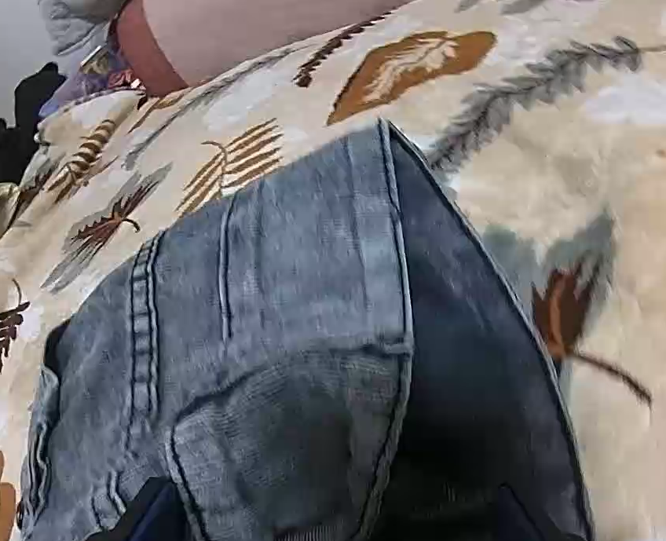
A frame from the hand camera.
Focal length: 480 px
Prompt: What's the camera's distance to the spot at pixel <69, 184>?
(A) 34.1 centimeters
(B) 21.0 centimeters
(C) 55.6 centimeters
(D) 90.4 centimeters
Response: (C) 55.6 centimeters

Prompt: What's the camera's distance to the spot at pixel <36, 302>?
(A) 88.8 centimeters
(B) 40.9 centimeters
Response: (B) 40.9 centimeters

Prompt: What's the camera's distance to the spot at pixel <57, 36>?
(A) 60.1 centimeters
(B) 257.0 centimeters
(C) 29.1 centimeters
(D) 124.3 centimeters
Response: (A) 60.1 centimeters

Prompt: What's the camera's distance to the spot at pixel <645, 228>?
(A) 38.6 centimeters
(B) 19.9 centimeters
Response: (B) 19.9 centimeters

